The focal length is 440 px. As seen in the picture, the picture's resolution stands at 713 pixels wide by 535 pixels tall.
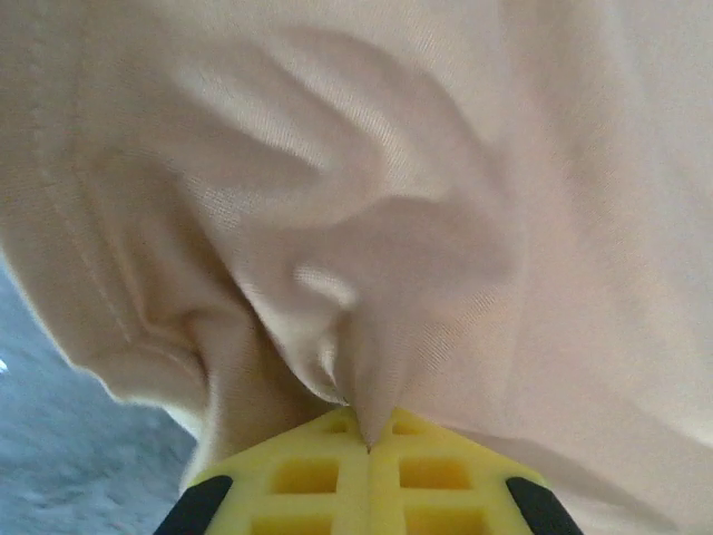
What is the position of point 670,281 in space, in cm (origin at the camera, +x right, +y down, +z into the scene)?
(8.6, 0.4, 12.1)

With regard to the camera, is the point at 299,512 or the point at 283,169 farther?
the point at 283,169

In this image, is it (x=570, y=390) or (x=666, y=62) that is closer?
(x=666, y=62)

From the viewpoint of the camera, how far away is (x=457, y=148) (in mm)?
93

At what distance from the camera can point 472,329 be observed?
99 mm

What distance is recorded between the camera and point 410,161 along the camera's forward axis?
0.292 ft

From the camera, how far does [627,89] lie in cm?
10.0

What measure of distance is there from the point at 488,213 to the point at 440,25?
0.131ft

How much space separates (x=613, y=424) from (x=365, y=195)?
109 millimetres

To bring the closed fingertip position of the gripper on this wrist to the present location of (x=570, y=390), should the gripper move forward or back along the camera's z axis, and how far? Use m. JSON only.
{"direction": "forward", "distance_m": 0.032}

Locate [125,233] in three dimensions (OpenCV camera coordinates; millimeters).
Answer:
(-44, -6, 81)

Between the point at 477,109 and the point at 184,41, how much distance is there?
0.058 metres

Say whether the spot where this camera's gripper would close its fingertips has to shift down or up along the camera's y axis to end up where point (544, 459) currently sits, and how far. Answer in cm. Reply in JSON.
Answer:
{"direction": "down", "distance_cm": 2.2}

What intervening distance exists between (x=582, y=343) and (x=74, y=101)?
0.131 m

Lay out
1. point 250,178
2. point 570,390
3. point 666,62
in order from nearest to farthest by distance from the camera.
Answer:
point 250,178, point 666,62, point 570,390

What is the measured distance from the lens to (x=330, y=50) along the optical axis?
80 millimetres

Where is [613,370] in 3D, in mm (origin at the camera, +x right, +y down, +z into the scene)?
(74, 30, 128)

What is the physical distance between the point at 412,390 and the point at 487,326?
23 mm

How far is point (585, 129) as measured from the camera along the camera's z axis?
102 mm

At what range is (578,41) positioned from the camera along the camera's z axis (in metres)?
0.095

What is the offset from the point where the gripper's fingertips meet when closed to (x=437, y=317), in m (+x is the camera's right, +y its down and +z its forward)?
(0.015, -0.024, 0.003)

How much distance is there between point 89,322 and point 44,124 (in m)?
0.035

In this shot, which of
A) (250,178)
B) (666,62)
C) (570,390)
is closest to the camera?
(250,178)

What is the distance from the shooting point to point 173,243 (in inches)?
3.26

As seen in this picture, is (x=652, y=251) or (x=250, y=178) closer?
(x=250, y=178)

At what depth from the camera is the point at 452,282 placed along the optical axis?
9.8cm

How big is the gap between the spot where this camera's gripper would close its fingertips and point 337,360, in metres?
0.017
